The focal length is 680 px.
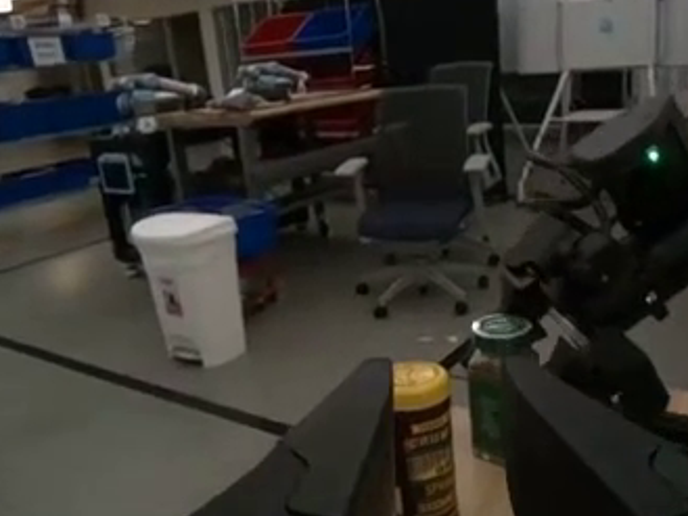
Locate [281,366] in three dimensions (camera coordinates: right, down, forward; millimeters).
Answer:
(-254, 451, 2819)

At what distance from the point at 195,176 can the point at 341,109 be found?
0.918m

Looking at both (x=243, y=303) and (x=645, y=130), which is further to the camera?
(x=243, y=303)

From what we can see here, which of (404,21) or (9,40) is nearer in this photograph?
(404,21)

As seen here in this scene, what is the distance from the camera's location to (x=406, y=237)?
315.9 centimetres

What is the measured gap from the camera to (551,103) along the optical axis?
5.176 metres

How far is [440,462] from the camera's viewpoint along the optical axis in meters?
0.419

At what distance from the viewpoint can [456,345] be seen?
2840mm

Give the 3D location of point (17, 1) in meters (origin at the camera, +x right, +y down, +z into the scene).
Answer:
(-2.597, -2.056, 5.633)

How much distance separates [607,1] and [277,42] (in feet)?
7.919

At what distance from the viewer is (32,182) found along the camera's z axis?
215.68 inches

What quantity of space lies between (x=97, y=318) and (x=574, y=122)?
3593 mm

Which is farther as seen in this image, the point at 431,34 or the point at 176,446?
the point at 431,34

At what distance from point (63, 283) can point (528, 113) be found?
3561mm

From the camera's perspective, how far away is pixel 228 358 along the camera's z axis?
2.931 m

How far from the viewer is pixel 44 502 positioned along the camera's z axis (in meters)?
2.091

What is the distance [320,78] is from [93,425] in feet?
10.062

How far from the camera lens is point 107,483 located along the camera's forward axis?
7.053 feet

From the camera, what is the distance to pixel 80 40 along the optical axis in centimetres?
555.0

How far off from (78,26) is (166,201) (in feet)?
8.532

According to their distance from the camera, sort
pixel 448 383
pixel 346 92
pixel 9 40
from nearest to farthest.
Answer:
pixel 448 383 → pixel 346 92 → pixel 9 40

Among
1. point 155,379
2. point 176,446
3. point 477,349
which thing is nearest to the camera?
point 477,349

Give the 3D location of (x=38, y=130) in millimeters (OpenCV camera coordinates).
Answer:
(-2347, -983, 5417)
